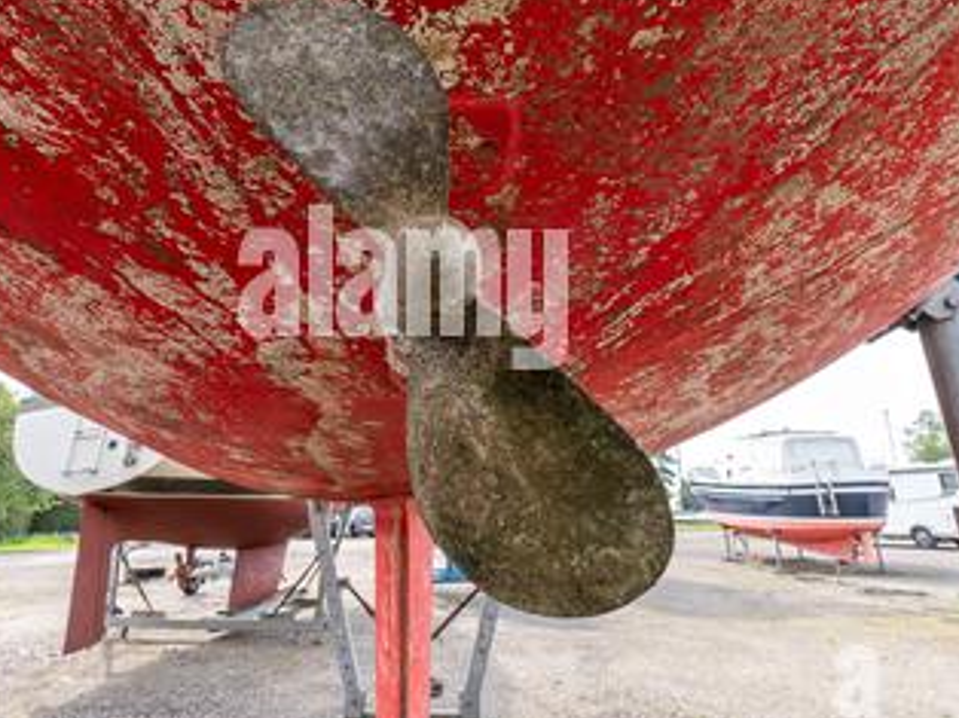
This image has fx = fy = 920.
pixel (422, 261) depth value (centimetres) = 57.0
depth to the propeller blade @ (462, 389) (centimetres) = 57.7
viewer distance to pixel (413, 267) (centimetres) = 57.0
pixel (337, 242) / the propeller blade @ (462, 389) distance (centimetres) = 16.4
